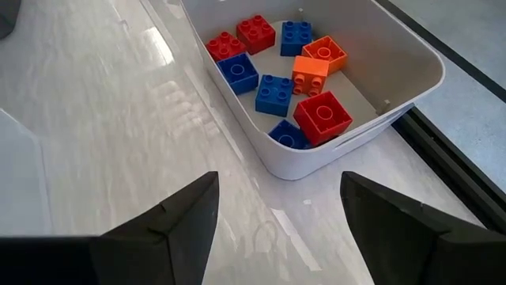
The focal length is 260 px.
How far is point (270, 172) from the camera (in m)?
0.225
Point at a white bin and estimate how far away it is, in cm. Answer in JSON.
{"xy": [392, 72], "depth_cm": 21.7}
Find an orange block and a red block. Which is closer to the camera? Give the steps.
Orange block: at (310, 72), depth ≈ 23.6 cm
Red block: at (322, 117), depth ≈ 20.7 cm
Compare the depths: 20.7 < 23.6
Closer: red block
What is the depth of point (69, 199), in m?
0.223
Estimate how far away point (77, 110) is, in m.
0.266
